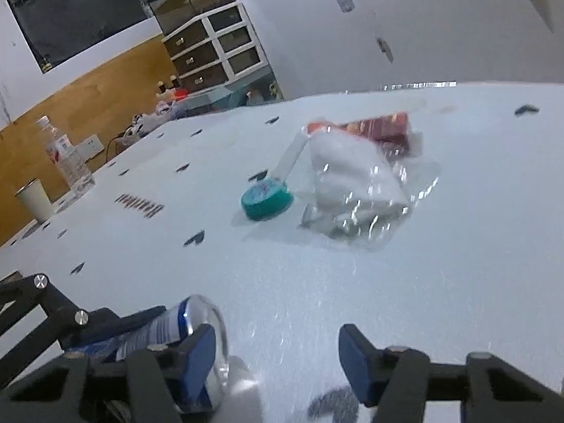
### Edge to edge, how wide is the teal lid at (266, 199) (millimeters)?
Maybe 46 millimeters.

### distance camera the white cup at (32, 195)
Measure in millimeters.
Roughly 818 millimeters from the viewpoint.

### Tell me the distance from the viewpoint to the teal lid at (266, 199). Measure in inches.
About 14 inches from the camera.

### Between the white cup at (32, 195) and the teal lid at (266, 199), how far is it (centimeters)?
About 78 centimeters.

